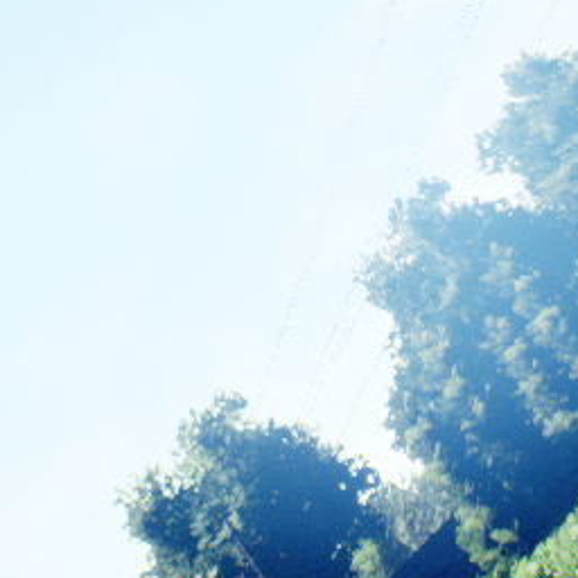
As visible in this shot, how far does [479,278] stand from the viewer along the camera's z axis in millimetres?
52739

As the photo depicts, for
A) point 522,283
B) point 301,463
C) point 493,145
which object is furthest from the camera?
point 493,145

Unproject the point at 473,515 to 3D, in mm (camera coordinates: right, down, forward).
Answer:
(10502, 12026, 41756)

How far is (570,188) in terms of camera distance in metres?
51.3

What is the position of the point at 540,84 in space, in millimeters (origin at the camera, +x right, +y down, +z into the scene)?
(19506, -15618, 51500)

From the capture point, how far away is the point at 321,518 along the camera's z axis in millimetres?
59163

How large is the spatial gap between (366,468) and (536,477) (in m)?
26.1

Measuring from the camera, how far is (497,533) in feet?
132

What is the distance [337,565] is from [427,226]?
85.2 ft

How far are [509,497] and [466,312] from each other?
58.0 ft

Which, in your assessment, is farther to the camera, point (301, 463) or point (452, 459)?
point (301, 463)

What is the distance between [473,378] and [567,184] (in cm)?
1653

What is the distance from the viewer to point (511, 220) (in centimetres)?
6857

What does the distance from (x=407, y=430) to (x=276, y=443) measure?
20336mm

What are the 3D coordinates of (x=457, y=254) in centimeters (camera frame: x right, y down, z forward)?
(1559, -339, 6444)

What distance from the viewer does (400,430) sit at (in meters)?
45.0

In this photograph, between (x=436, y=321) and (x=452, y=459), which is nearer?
(x=452, y=459)

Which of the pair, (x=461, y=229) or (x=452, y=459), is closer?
(x=452, y=459)

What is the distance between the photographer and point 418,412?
4529cm

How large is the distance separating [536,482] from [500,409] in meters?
4.37

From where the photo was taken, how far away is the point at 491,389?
147ft

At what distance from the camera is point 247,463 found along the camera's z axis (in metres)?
55.7

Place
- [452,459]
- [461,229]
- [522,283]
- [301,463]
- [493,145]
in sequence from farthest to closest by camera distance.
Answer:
1. [493,145]
2. [461,229]
3. [301,463]
4. [522,283]
5. [452,459]
